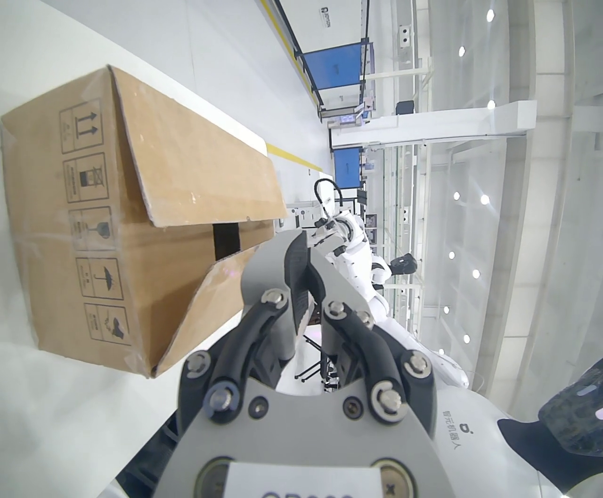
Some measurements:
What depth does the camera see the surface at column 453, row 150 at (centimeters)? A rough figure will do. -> Approximately 574 cm.
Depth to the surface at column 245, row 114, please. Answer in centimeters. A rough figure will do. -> 189 cm or so.
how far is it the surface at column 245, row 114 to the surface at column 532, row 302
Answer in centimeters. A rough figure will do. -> Somewhere around 589 cm.
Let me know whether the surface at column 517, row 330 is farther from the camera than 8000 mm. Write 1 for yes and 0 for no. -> 0
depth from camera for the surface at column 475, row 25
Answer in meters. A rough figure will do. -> About 4.28 m from the camera.
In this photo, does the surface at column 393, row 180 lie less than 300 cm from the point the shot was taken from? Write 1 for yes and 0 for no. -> 0
